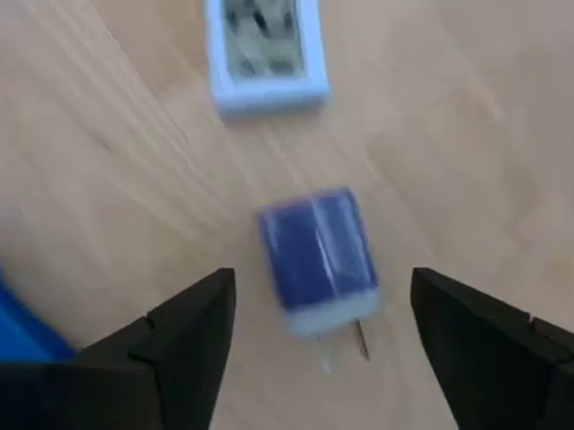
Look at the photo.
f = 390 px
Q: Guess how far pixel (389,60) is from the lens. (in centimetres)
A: Roughly 13.5 centimetres.
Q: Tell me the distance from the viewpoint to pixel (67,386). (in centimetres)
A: 3.8 centimetres or so.
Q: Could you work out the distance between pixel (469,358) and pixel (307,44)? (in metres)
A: Estimated: 0.098 metres.
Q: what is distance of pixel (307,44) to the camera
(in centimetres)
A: It's roughly 12.1 centimetres from the lens.
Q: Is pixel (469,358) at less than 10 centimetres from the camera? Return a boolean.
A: True
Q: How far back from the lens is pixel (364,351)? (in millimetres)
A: Looks like 135 millimetres.
